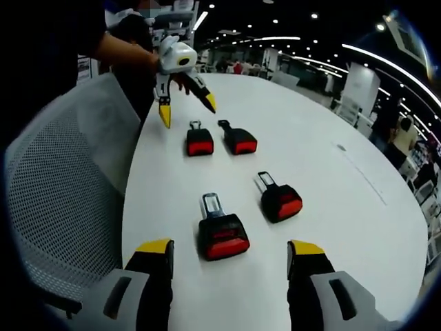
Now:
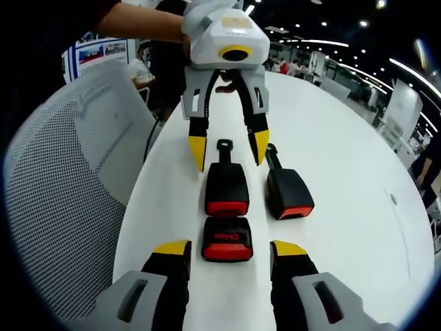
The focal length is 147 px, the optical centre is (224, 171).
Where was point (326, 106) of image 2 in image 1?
[274, 94]
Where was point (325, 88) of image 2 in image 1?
[277, 81]
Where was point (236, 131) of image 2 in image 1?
[199, 116]
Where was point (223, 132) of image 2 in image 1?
[190, 118]
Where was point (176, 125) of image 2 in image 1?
[154, 119]
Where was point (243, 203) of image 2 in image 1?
[210, 142]
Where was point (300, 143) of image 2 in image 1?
[247, 118]
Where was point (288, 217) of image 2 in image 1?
[242, 152]
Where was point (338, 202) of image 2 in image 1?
[282, 146]
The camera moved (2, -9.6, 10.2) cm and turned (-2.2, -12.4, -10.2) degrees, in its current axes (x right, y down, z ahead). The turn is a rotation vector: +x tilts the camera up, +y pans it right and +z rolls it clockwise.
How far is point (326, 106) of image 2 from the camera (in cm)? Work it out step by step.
Match in image 1: (274, 94)
Lens distortion: too large to triangulate
Estimated depth: about 58.3 cm
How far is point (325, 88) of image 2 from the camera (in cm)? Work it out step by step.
Match in image 1: (277, 81)
Lens distortion: too large to triangulate
Estimated depth: about 100.3 cm
